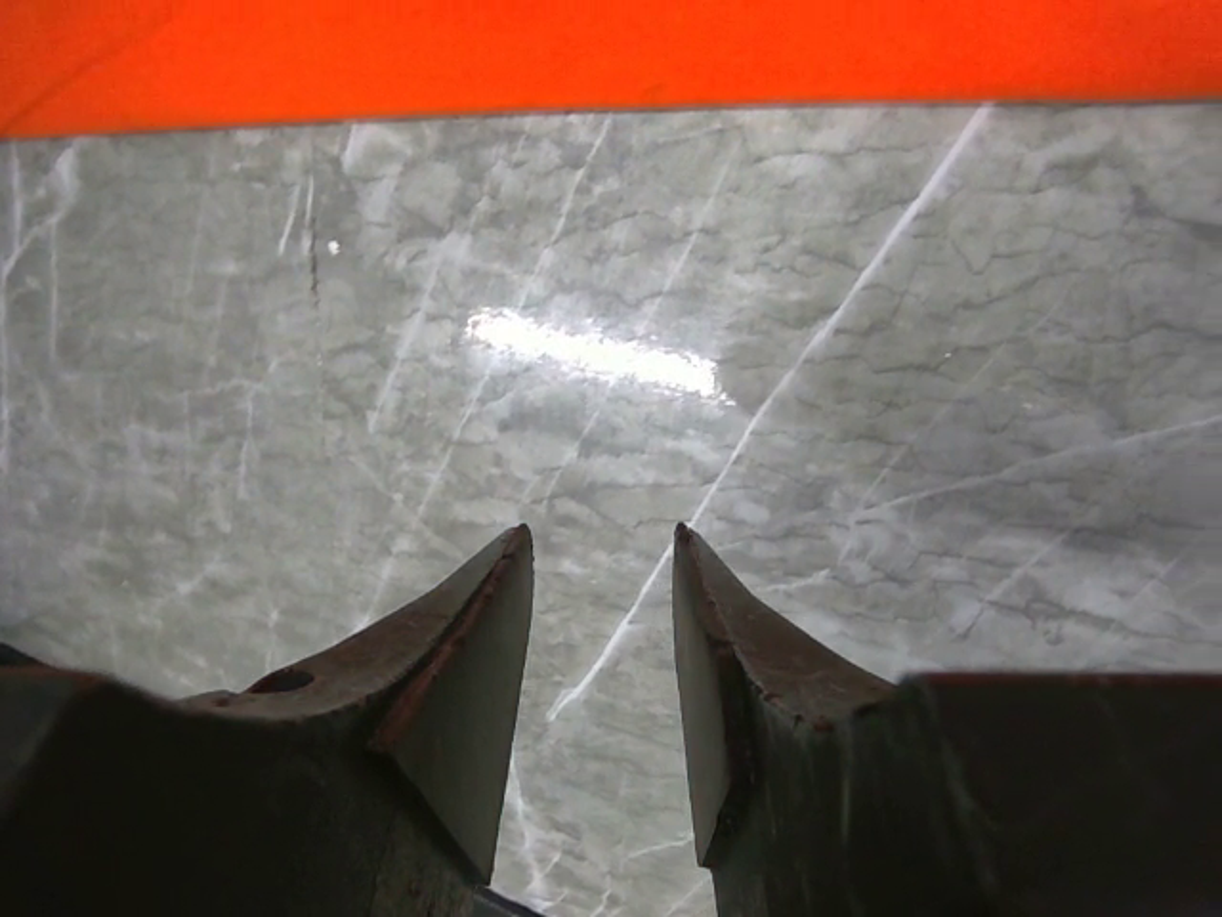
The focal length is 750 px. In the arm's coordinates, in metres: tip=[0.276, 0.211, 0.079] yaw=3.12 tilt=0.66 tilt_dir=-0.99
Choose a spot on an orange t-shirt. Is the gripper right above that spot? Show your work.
Orange t-shirt: at (575, 46)
Where the gripper would land: (706, 445)
Gap right in the picture ≈ -0.035 m
Gap up in the picture ≈ 0.099 m
Picture right, in the arm's axes = (cos(yaw), sin(yaw)) = (cos(3.12), sin(3.12)) = (-1.000, 0.022)
Picture up, in the arm's axes = (-sin(yaw), cos(yaw)) = (-0.022, -1.000)
Move = gap right × picture right + gap up × picture up = -0.035 × (-1.000, 0.022) + 0.099 × (-0.022, -1.000) = (0.033, -0.100) m
Goal = tip + move = (0.276, 0.211) + (0.033, -0.100) = (0.309, 0.111) m
Distance to move = √(0.033² + (-0.100)²) = 0.105 m
Lined up (within 0.02 m)? 0.105 ≥ 0.02, so no
